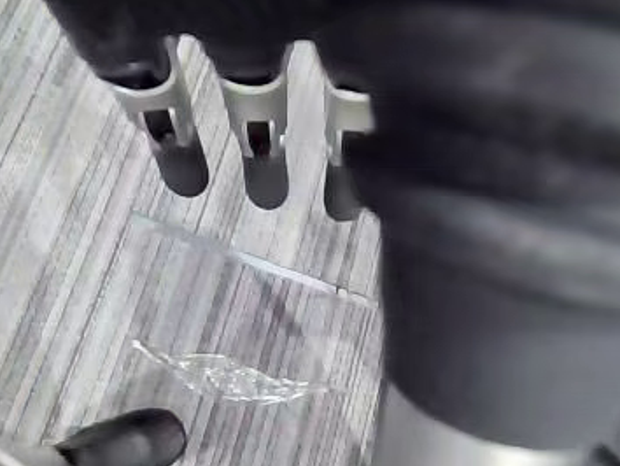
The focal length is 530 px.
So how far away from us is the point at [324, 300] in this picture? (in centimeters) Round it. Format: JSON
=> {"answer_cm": 66}
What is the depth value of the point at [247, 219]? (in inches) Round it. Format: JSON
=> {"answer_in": 26}
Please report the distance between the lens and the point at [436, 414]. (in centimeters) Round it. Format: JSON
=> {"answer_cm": 6}
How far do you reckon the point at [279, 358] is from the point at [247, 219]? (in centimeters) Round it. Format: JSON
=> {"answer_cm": 17}
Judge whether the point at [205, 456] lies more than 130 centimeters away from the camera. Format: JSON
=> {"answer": false}
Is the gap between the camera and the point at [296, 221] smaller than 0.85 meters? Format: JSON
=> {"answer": true}
